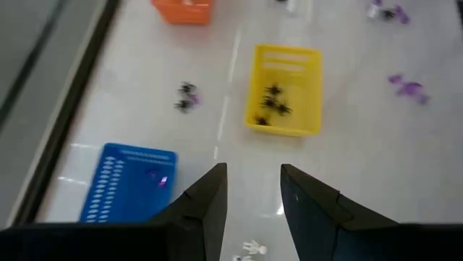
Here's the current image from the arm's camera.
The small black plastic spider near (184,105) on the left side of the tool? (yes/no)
yes
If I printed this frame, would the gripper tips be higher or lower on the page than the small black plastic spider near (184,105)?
lower
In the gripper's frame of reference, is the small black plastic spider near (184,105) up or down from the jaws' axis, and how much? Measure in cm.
4.3 cm down
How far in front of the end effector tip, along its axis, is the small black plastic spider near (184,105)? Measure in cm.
around 32.0 cm
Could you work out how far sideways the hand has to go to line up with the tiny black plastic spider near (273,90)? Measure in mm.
62 mm to the right
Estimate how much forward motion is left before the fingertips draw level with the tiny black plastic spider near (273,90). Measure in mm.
around 333 mm
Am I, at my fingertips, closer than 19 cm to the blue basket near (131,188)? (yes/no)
no
